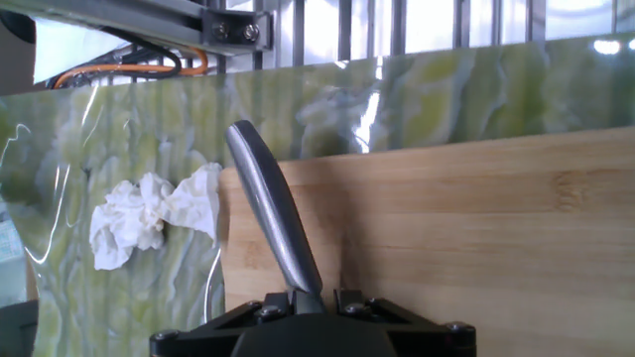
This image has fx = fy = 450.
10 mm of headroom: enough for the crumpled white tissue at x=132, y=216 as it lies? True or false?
false

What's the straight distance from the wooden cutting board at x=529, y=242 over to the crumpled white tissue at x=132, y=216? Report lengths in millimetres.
Straight line: 335 mm.

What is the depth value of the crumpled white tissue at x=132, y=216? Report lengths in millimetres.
Roughly 414 mm from the viewpoint.

